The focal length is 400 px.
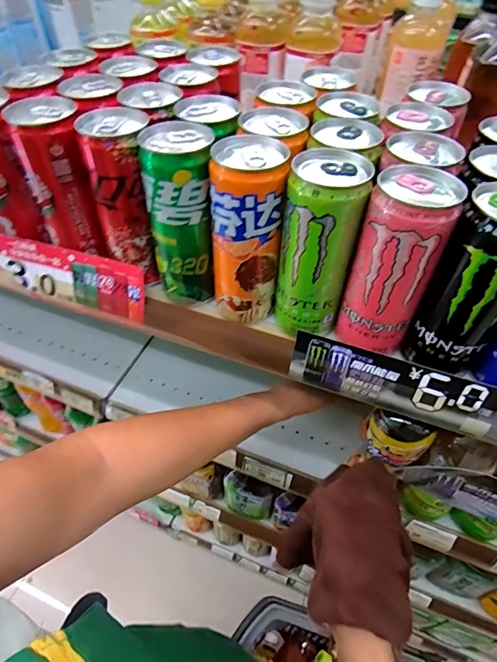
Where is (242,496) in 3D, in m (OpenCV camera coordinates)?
(-0.011, 0.308, 0.750)

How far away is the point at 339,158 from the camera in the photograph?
0.274 meters

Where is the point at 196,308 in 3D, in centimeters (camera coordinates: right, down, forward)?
(-4.9, -2.1, 38.0)

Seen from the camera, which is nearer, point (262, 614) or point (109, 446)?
point (109, 446)

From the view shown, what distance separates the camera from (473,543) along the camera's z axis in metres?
0.506

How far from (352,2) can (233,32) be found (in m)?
0.173

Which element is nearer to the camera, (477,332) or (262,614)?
(477,332)

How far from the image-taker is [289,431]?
60.7cm

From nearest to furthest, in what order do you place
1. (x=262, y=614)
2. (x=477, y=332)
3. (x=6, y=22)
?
(x=477, y=332) < (x=6, y=22) < (x=262, y=614)

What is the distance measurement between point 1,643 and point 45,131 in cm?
33.2

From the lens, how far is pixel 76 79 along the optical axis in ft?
1.217

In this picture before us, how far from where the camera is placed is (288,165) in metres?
0.273

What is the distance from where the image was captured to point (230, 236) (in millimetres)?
301

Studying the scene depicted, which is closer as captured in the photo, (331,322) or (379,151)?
(379,151)

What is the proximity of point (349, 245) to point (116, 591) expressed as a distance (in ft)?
3.292

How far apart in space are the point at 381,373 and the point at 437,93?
250mm

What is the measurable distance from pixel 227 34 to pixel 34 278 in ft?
1.291

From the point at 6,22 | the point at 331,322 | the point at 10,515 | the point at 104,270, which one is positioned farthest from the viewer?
the point at 6,22

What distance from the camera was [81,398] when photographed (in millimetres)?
642

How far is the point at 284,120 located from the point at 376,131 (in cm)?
7.2

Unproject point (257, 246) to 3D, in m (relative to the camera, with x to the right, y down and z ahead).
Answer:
(0.007, -0.064, 0.305)

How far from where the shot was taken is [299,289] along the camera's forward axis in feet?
1.038

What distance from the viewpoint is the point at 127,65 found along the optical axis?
40.0 cm
